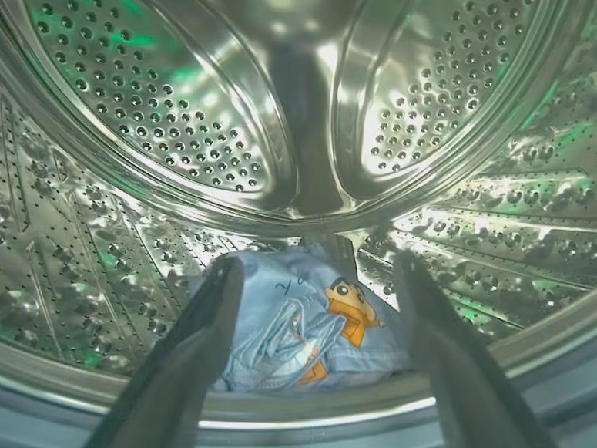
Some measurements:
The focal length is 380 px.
Nearer to camera: the spot at pixel (x=334, y=362), or the spot at pixel (x=567, y=398)?
The spot at pixel (x=567, y=398).
How far away from the viewer does the spot at pixel (x=586, y=304) sit? Round it.
16 centimetres.
How far away from the viewer does the spot at pixel (x=9, y=407) sit? Round it.
16 centimetres.
Depth estimate for the spot at pixel (x=54, y=394), please. Round it.
17 centimetres.
Taking the spot at pixel (x=334, y=396) as the closer one, how much farther is the spot at pixel (x=340, y=343)? Round it.
4 centimetres.
Roughly how far is the spot at pixel (x=9, y=407) from the spot at pixel (x=334, y=396) in the actual scene? Round it.
14 centimetres.
